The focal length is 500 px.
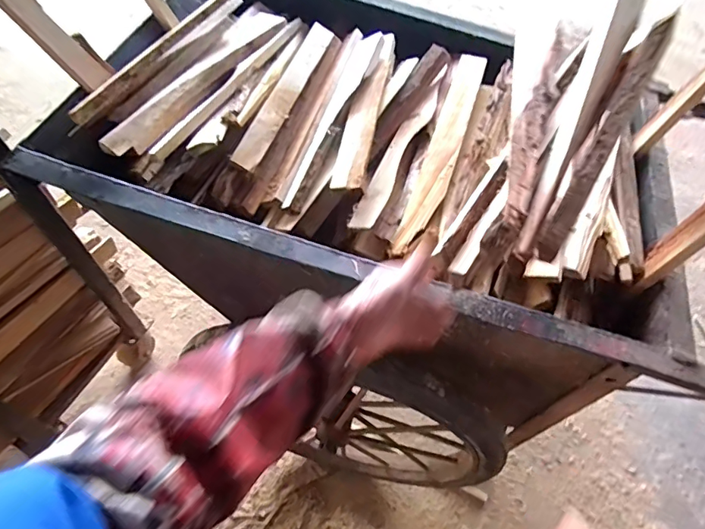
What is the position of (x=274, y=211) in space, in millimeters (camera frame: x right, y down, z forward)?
(-129, -87, 813)

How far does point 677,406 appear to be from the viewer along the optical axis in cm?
142.6

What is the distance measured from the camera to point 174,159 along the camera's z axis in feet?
2.62

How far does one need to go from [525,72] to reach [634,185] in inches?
15.68

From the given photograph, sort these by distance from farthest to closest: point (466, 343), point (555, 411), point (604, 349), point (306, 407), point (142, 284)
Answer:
point (142, 284), point (555, 411), point (466, 343), point (604, 349), point (306, 407)

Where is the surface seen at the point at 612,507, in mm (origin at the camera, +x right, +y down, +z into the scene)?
(666, 622, 1268)

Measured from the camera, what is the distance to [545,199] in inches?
21.22

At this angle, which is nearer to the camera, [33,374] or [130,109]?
[130,109]

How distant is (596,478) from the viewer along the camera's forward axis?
1308 millimetres

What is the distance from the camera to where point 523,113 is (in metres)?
0.58

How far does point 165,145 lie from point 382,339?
50.8cm

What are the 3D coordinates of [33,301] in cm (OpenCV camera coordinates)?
(-67.5, 7.8, 104.8)

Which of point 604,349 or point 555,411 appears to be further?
point 555,411

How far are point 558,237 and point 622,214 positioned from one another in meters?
0.42

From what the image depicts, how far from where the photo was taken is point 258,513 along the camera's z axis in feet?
4.11

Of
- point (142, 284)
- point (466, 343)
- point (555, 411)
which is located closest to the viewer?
point (466, 343)

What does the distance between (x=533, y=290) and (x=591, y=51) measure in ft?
1.14

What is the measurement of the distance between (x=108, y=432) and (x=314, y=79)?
81.3cm

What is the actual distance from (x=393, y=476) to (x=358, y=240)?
0.69 meters

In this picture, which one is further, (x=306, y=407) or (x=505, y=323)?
(x=505, y=323)

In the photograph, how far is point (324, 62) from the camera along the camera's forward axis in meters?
1.00

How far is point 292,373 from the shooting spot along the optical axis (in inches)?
15.66

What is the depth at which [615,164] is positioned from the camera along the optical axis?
902 millimetres
